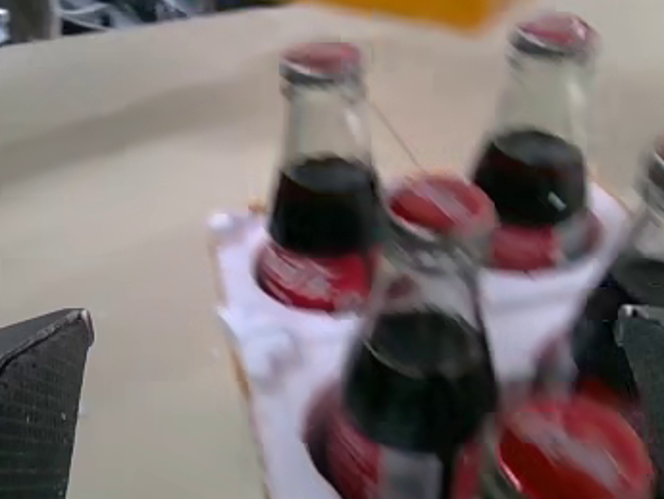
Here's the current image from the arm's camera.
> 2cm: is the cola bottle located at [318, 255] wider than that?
yes
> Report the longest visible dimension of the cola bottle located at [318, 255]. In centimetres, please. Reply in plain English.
About 9.6cm.
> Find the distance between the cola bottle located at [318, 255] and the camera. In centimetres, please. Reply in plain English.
28.0cm or so.
